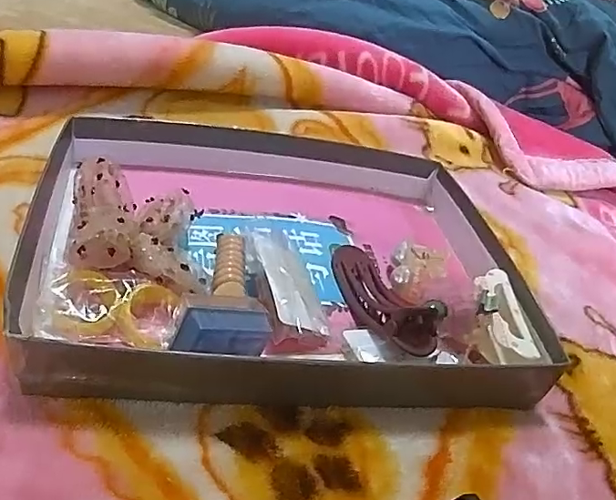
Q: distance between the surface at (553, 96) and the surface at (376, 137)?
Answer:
I get 35.9 cm.
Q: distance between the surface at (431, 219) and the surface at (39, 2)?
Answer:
I get 81.0 cm.
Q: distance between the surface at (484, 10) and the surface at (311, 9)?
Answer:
I get 22.0 cm.
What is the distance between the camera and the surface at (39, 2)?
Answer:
Depth: 85.8 cm.
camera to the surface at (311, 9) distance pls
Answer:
About 65.9 cm from the camera.
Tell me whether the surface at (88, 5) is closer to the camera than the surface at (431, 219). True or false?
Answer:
false
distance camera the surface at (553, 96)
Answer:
Approximately 73.7 cm.
